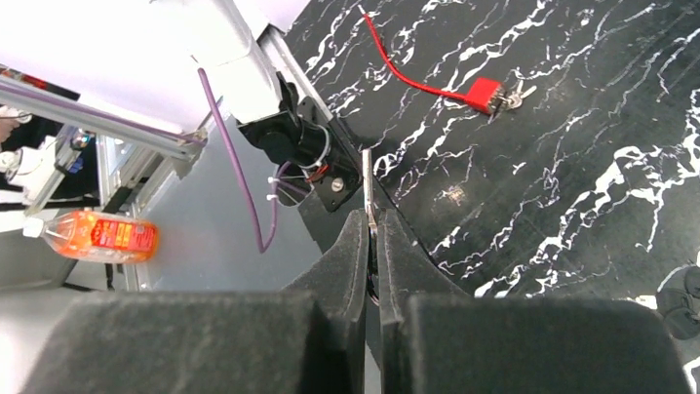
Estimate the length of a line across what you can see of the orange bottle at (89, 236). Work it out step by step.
Physical size ≈ 8.9 cm
Edges: (87, 261), (93, 212)
Size in pixels = √((93 - 87)² + (261 - 212)²) = 49 px
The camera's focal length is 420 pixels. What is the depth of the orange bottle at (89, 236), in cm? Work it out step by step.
Distance from the camera = focal length × physical size / size in pixels = 420 × 8.9 / 49 = 76.3 cm
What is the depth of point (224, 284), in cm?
66.4
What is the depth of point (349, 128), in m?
0.59
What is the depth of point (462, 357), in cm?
3.1
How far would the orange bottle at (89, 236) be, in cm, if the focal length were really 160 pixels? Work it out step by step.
Distance from the camera = focal length × physical size / size in pixels = 160 × 8.9 / 49 = 29.1 cm
